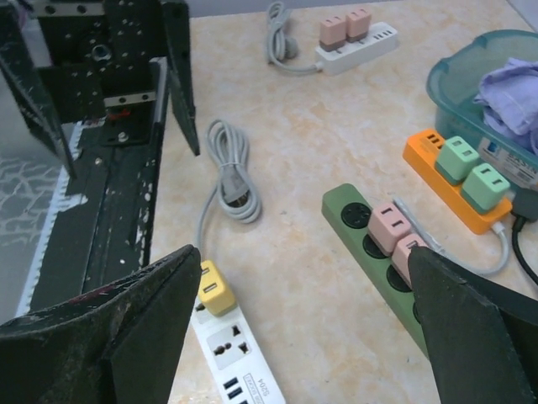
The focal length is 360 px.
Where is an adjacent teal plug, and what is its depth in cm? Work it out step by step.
Pixel: (485, 185)
Edge pixels: (470, 203), (498, 172)
Size in the image = √((498 - 470)² + (203 - 172)²) = 42 px
True size ≈ 4.7 cm
Distance from the camera = focal length × true size / size in the image = 360 × 4.7 / 42 = 40.3 cm
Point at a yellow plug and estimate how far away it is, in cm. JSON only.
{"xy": [215, 295], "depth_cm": 32.7}
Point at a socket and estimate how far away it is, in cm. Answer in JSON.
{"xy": [344, 197], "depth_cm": 44.8}
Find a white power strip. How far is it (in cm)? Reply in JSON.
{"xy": [359, 52], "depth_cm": 63.0}
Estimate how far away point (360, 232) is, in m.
0.419
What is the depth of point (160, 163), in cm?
52.0
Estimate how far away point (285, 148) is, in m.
0.534
